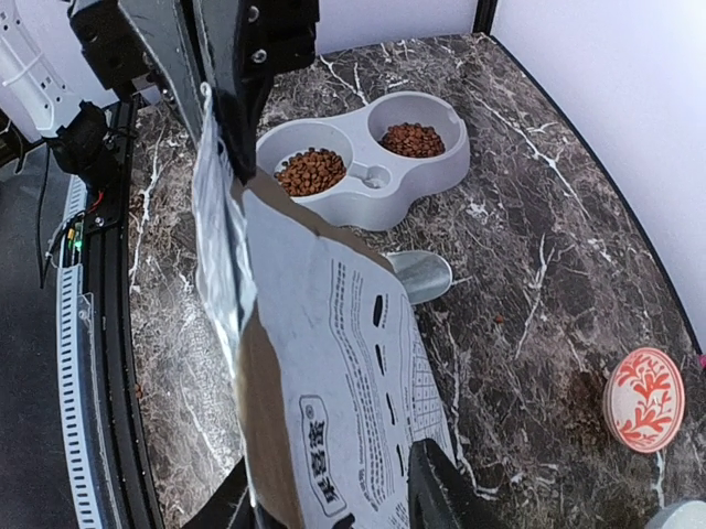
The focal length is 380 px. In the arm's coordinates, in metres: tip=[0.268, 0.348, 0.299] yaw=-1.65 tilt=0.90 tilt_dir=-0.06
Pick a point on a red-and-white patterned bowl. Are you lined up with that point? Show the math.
Red-and-white patterned bowl: pixel (643, 397)
Spot straight below the gripper: (346, 452)
Offset right in the picture ~ 0.343 m
Offset up in the picture ~ 0.010 m
Picture right, in the arm's axes = (cos(yaw), sin(yaw)) = (cos(-1.65), sin(-1.65)) = (-0.079, -0.997)
Picture up, in the arm's axes = (-sin(yaw), cos(yaw)) = (0.997, -0.079)
Move = offset right * picture right + offset up * picture up = 0.343 * (-0.079, -0.997) + 0.010 * (0.997, -0.079) = (-0.017, -0.343) m
Goal = tip + move = (0.268, 0.348) + (-0.017, -0.343) = (0.251, 0.005) m
Distance to move = sqrt((-0.017)**2 + (-0.343)**2) = 0.343 m
Lined up (within 0.02 m)? 0.343 >= 0.02, so no
